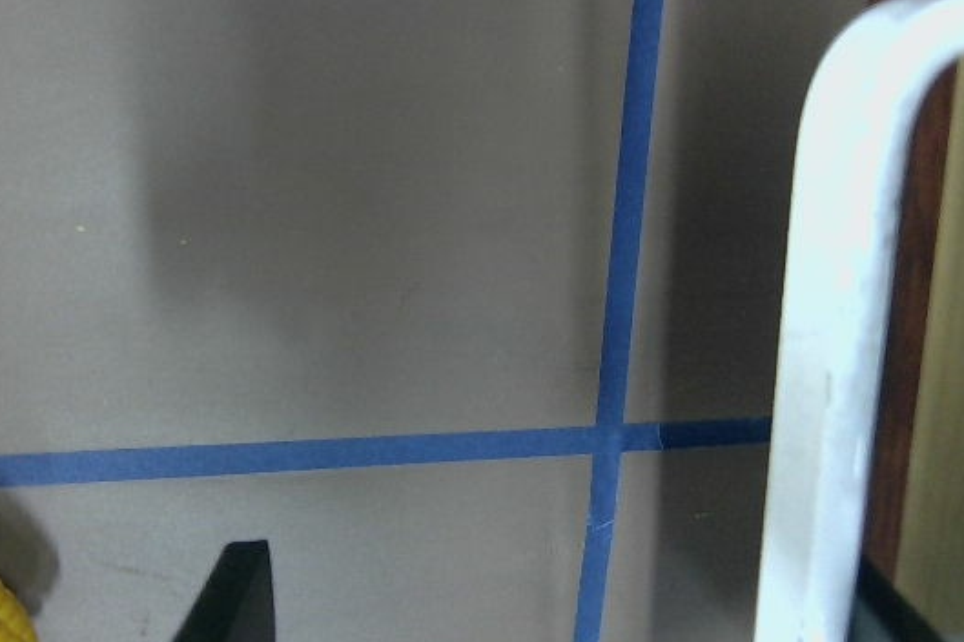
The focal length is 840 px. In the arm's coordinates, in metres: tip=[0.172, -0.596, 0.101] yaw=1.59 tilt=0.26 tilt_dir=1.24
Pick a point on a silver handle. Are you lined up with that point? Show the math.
Silver handle: at (835, 358)
Going straight down, the gripper lands at: (415, 371)
Gap right in the picture ≈ 0.040 m
Gap up in the picture ≈ 0.045 m
Picture right, in the arm's axes = (cos(yaw), sin(yaw)) = (cos(1.59), sin(1.59)) = (-0.019, 1.000)
Picture up, in the arm's axes = (-sin(yaw), cos(yaw)) = (-1.000, -0.019)
Move = gap right × picture right + gap up × picture up = 0.040 × (-0.019, 1.000) + 0.045 × (-1.000, -0.019) = (-0.046, 0.039) m
Target = tip + move = (0.172, -0.596) + (-0.046, 0.039) = (0.126, -0.557) m
Distance to move = √((-0.046)² + 0.039²) = 0.060 m
Lined up (within 0.02 m)? 0.060 ≥ 0.02, so no
